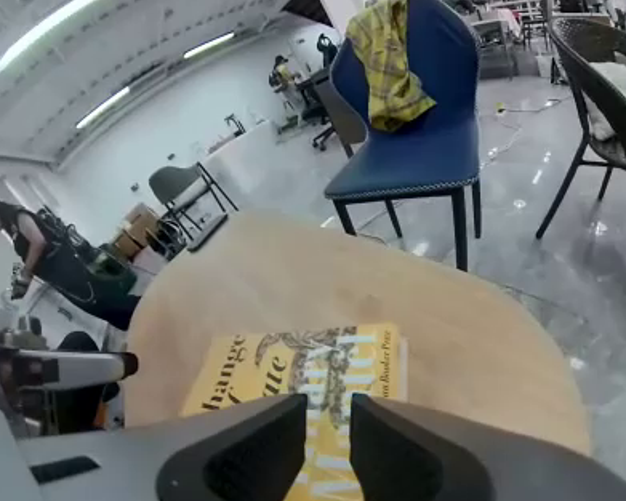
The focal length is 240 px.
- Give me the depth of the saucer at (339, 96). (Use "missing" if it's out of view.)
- missing
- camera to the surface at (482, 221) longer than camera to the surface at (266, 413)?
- Yes
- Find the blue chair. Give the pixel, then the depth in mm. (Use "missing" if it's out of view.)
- (453, 69), 527 mm
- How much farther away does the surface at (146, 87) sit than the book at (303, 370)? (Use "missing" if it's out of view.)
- Approx. 3834 mm
